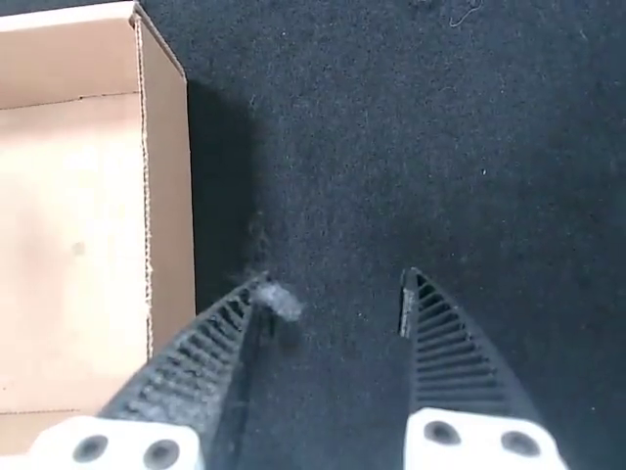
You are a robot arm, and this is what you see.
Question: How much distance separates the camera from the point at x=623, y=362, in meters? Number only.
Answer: 0.174

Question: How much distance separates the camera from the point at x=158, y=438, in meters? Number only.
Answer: 0.077

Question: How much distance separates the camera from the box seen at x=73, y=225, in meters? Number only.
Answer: 0.206

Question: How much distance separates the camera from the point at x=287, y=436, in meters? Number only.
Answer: 0.183

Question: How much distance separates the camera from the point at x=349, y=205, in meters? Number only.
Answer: 0.195

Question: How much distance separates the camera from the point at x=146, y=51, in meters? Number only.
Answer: 0.159

